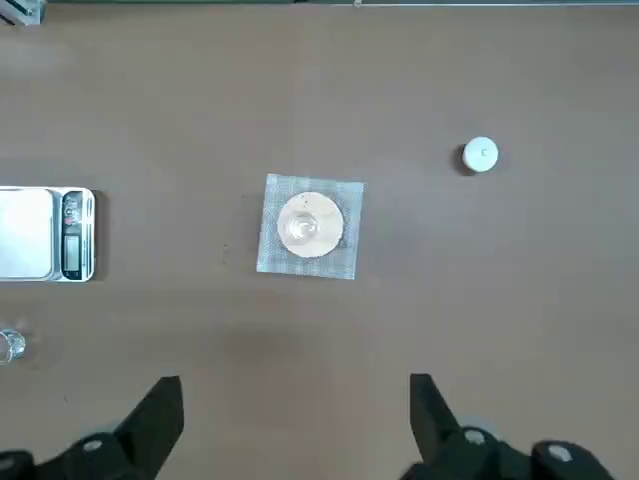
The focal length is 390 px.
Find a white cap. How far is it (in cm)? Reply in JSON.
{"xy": [480, 150], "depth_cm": 58.1}
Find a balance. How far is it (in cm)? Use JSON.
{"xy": [47, 222], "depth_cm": 59.0}
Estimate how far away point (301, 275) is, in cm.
62.3
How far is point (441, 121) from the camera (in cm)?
61.9
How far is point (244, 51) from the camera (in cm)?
62.0
